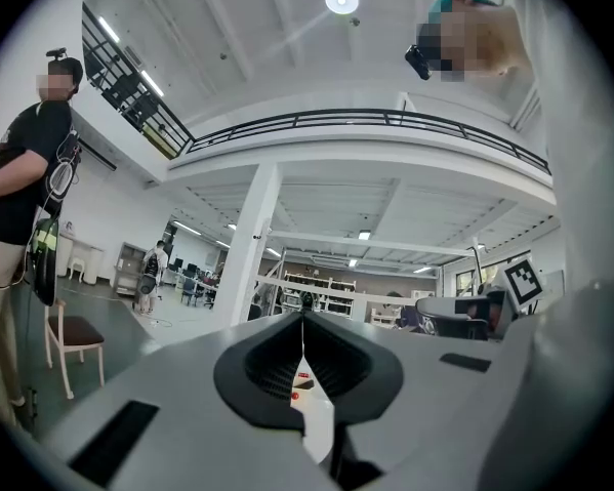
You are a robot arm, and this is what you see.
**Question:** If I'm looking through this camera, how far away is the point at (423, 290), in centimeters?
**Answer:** 420.0cm

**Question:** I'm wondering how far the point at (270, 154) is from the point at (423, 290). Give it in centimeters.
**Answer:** 548.5cm

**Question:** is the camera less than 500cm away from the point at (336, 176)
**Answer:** yes

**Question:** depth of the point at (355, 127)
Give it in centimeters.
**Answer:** 137.2cm

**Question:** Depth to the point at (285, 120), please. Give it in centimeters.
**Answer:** 218.6cm

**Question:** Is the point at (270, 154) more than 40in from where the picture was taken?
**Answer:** yes

